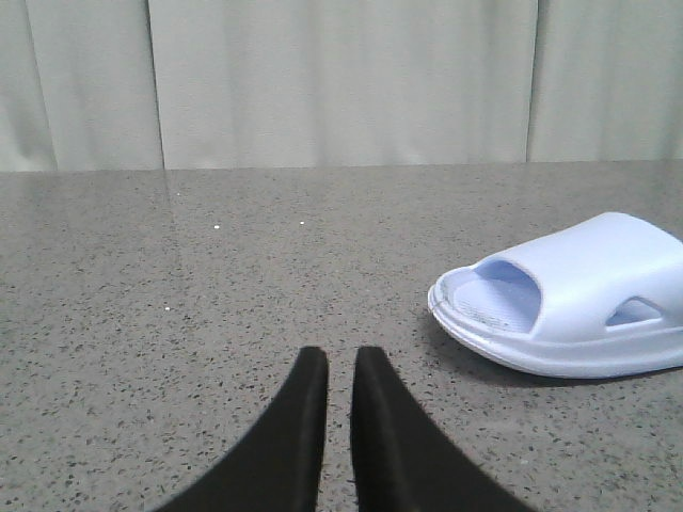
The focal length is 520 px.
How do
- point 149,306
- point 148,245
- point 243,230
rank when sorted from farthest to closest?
point 243,230 > point 148,245 > point 149,306

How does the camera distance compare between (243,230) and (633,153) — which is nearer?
(243,230)

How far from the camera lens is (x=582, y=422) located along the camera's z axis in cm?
23.5

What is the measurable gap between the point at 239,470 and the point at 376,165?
617 millimetres

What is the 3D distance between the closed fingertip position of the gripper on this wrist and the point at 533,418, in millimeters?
156

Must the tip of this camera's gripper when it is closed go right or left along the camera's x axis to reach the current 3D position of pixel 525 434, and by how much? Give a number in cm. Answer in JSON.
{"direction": "right", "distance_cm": 7.9}

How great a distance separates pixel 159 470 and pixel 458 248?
275 millimetres

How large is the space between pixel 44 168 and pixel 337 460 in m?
0.573

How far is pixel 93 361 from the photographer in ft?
0.921

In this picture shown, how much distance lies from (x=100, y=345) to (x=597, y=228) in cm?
28.7

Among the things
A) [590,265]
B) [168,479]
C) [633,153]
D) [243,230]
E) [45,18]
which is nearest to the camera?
[168,479]

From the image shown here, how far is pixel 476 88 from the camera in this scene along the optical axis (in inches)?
25.10

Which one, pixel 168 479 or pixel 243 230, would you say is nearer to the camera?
pixel 168 479

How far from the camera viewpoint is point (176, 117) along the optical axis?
61.7 centimetres

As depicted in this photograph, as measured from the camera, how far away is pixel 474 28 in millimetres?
615

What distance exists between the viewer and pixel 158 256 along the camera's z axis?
405 mm

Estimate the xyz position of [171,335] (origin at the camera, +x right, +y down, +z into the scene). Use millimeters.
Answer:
(-98, 58, 302)

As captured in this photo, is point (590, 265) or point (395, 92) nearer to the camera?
point (590, 265)

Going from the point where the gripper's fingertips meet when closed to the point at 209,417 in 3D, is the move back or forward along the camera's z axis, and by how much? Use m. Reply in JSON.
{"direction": "forward", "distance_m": 0.123}

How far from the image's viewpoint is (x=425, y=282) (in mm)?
360

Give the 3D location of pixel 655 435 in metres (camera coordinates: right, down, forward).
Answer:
(0.134, 0.086, 0.227)

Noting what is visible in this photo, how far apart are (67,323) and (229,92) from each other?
0.364m

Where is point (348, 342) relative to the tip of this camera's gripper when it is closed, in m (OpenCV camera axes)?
(0.004, 0.027, 0.177)

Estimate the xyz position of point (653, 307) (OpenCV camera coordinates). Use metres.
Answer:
(0.151, 0.035, 0.257)

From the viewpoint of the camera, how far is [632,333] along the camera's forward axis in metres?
0.257

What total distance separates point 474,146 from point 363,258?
1.087 feet

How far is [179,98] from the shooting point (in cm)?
60.8
